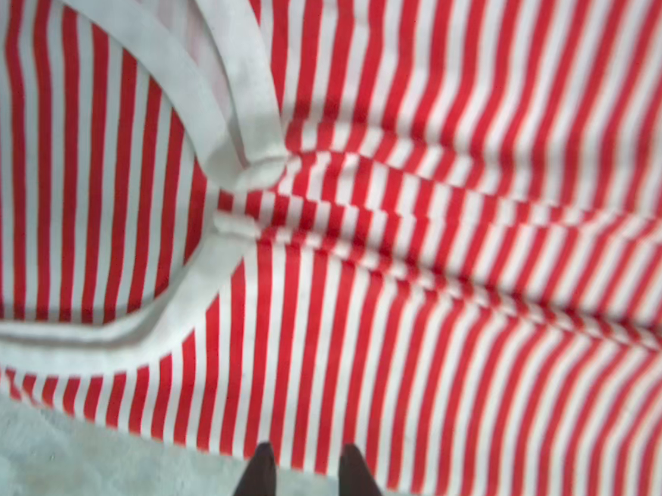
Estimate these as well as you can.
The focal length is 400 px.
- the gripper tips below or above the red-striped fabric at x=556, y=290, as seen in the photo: Below.
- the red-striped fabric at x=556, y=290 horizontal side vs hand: Right.
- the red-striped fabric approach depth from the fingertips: 53mm.
